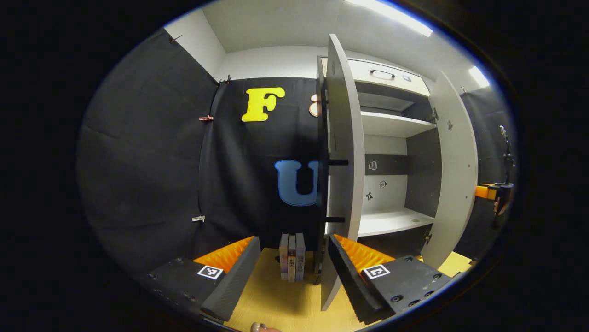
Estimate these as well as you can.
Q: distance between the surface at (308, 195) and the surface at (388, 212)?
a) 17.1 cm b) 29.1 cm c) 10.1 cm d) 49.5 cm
d) 49.5 cm
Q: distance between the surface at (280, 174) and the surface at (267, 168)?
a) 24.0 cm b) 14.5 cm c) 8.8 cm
c) 8.8 cm
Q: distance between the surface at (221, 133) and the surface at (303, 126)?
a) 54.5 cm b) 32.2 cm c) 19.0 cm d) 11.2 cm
a) 54.5 cm
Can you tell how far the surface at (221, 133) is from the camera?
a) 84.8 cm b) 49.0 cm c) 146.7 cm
a) 84.8 cm
